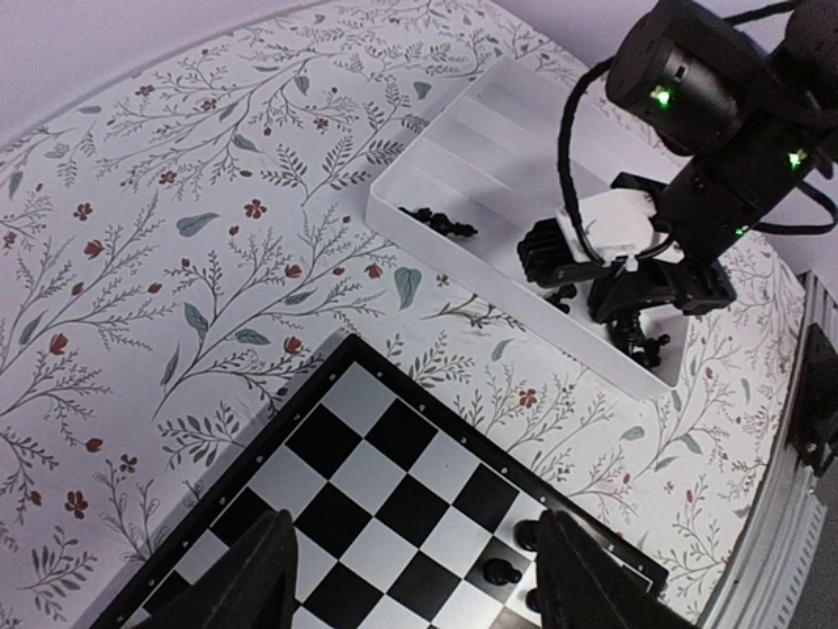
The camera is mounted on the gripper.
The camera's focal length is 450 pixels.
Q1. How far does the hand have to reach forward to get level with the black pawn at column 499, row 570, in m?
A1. 0.074 m

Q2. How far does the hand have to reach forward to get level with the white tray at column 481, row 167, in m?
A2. 0.327 m

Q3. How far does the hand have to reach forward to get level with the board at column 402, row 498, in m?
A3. 0.102 m

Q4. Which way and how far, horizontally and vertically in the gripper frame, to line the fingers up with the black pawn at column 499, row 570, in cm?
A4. 4.7 cm right / 14.3 cm down

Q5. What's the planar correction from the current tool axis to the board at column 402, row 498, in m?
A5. 0.008 m left / 0.108 m down

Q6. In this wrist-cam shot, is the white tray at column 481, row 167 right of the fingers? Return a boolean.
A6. true

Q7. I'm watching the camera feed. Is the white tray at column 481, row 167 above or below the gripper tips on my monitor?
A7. above

